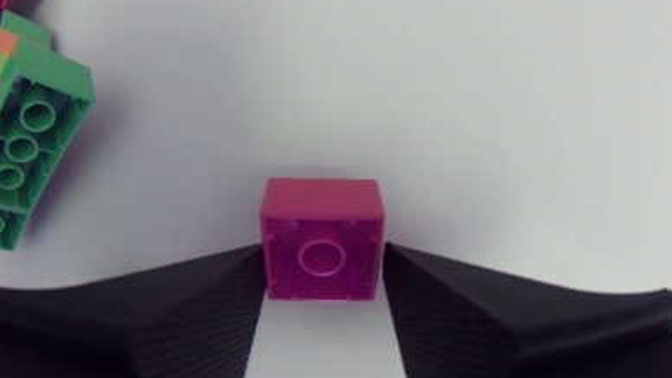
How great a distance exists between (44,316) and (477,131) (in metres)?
0.132

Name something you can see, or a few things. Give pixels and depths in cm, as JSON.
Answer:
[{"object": "magenta brick", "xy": [319, 239], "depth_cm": 13.3}]

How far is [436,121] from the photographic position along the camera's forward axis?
0.132 metres

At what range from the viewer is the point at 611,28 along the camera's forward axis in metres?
0.126

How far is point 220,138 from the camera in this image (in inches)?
5.54

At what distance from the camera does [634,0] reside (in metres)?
0.126

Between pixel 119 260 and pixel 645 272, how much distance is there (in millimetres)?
204

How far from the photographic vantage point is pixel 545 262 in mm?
121

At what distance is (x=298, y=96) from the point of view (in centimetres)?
13.9

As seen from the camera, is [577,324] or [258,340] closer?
[577,324]

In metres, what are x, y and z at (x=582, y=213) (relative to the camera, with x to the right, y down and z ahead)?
(0.087, 0.011, 0.121)

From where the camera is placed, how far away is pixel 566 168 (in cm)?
12.4

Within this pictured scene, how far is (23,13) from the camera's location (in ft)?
0.561

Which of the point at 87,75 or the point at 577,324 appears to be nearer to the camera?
the point at 577,324

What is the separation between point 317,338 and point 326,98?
0.084 m

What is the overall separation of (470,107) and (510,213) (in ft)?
0.129

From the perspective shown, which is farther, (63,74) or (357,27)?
(357,27)

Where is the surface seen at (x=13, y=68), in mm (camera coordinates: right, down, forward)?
(-100, -34, 88)
